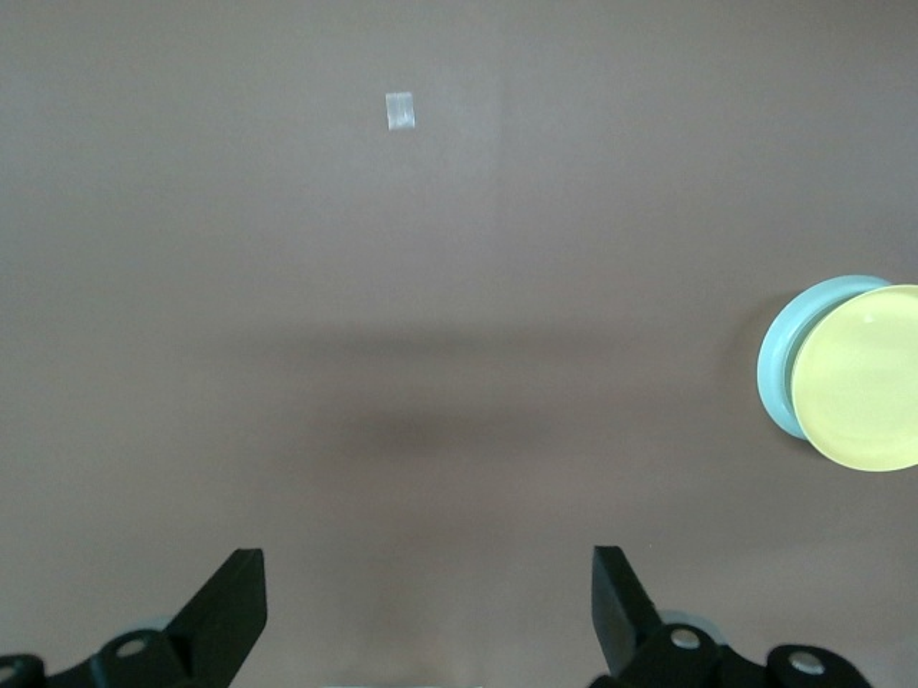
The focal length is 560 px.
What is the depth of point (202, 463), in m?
0.576
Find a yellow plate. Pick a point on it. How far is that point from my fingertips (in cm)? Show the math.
Where the fingertips would meet: pixel (428, 560), depth ≈ 16.4 cm
Yellow plate: pixel (855, 366), depth ≈ 56.0 cm
Forward = object depth - fingertip depth = 56.0 - 16.4 = 39.6 cm
Right of the fingertips ≈ 40.9 cm
Down from the fingertips ≈ -4.6 cm
Total distance = sqrt(forward^2 + right^2 + down^2) = sqrt(39.6^2 + 40.9^2 + (-4.6)^2) = 57.1 cm
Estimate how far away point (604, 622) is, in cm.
13.5
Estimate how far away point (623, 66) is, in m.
0.501
